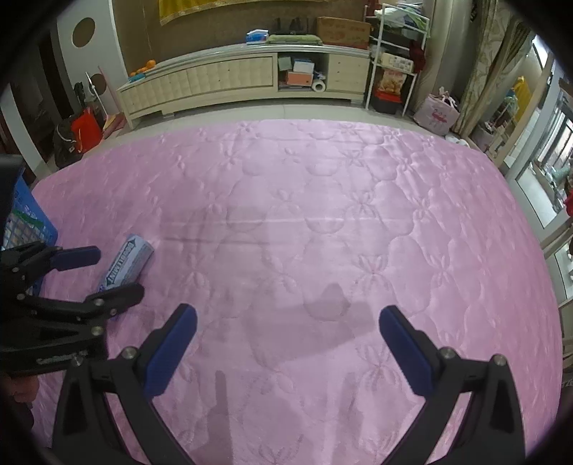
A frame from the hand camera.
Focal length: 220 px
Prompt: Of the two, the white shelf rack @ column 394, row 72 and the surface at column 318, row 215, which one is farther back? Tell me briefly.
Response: That would be the white shelf rack @ column 394, row 72.

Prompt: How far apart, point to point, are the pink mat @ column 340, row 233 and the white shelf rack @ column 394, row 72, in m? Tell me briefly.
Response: roughly 1.430 m

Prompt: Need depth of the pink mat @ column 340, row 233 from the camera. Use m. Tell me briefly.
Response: Close to 0.185 m.

